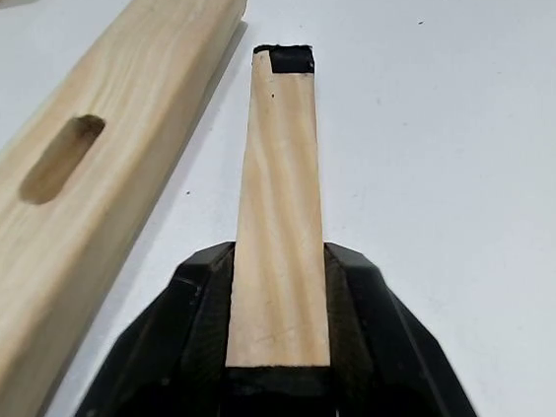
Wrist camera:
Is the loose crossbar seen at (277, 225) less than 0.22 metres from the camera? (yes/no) Yes.
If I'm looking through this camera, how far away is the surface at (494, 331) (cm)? 8.6 centimetres.
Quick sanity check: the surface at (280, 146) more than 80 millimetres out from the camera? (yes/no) Yes.
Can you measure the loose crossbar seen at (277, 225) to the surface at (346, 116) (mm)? 59 millimetres.
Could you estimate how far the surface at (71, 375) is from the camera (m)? 0.079 metres.
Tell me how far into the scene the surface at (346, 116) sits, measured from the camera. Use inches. 4.9 inches.
